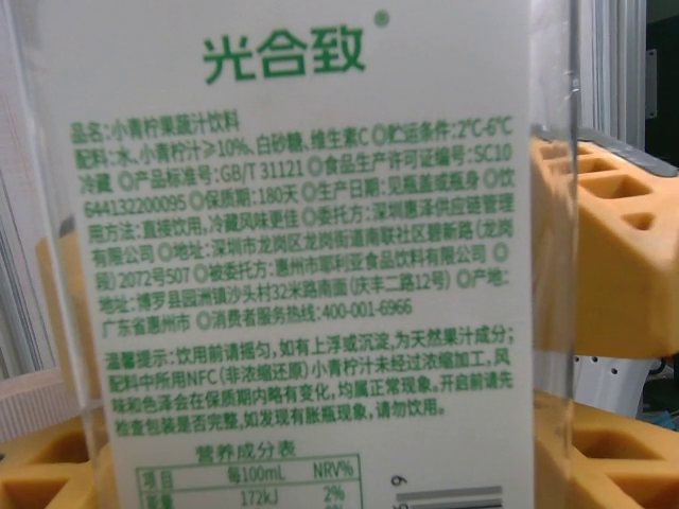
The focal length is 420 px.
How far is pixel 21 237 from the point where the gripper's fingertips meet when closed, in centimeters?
76.8

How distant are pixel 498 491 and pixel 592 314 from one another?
0.035 m

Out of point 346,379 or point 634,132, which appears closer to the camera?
point 346,379

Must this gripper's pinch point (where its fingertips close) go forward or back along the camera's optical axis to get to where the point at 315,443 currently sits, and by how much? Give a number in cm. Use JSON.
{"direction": "back", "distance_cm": 4.2}

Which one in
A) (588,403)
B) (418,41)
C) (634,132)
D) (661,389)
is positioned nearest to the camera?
(418,41)

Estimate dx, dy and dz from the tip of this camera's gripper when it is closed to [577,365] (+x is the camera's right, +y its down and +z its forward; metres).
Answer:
(0.236, 0.076, 0.306)

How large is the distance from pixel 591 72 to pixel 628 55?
52 millimetres

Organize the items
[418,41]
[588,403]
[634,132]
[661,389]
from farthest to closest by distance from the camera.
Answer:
[661,389] → [634,132] → [588,403] → [418,41]

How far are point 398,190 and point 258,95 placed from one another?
0.061 feet

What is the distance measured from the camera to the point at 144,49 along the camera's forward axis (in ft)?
0.146

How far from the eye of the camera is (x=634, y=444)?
6.5 centimetres

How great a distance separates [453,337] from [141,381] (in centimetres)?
3.8

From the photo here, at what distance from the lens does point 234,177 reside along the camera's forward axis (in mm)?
47

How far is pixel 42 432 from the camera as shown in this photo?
0.235 feet

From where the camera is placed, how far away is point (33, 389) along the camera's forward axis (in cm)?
54.4

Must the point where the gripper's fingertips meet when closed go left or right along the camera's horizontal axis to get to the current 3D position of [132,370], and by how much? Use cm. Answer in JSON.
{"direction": "left", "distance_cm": 2.6}

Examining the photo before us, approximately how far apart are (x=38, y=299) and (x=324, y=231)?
0.813m

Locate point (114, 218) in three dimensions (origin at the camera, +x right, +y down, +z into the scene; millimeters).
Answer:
(-25, -4, 47)

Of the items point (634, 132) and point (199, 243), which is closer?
point (199, 243)

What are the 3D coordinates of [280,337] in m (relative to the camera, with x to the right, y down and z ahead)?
(-0.007, 0.010, 0.049)

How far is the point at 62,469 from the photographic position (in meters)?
0.060

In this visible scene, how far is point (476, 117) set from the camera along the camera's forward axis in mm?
46

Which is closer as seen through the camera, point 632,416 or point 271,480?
point 271,480

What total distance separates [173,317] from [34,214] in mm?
773

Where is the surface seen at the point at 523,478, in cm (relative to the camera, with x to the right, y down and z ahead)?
(2.4, 2.9, 5.3)

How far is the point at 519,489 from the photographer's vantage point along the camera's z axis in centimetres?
5.3

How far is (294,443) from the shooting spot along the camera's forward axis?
5.1cm
